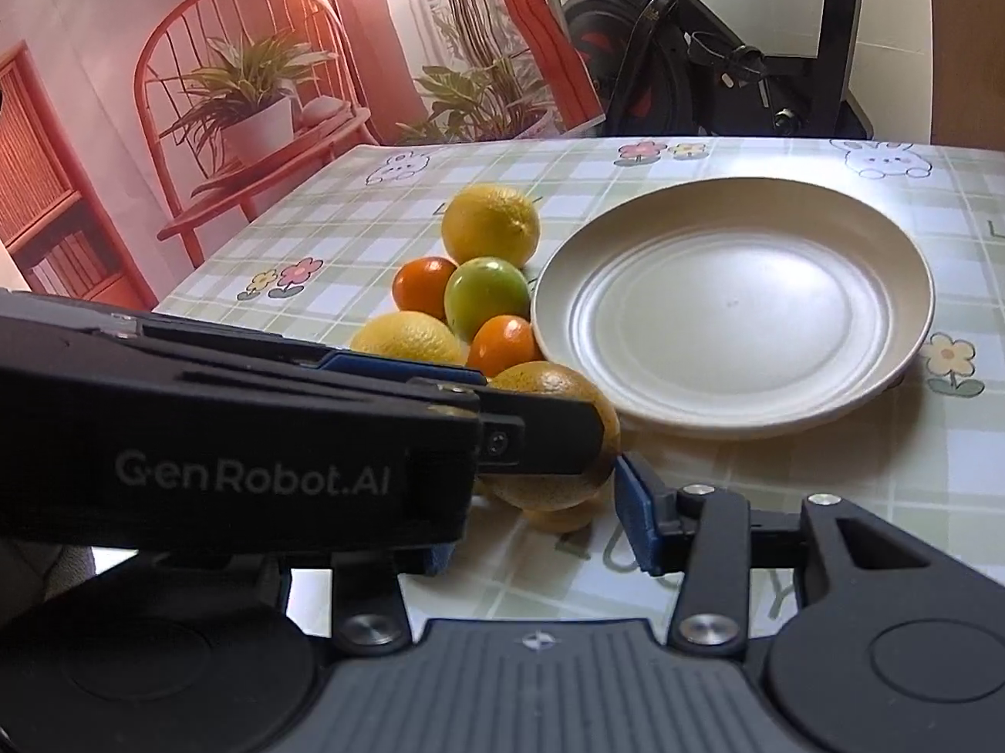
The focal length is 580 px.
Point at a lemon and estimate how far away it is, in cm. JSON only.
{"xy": [487, 220], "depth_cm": 32.1}
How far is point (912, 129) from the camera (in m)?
1.007
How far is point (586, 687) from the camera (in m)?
0.047
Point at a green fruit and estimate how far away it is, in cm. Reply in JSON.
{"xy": [483, 290], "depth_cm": 27.7}
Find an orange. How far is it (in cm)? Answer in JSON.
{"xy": [504, 341], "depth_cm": 25.3}
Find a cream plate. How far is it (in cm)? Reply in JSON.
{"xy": [740, 307], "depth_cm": 27.6}
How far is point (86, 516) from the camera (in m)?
0.048
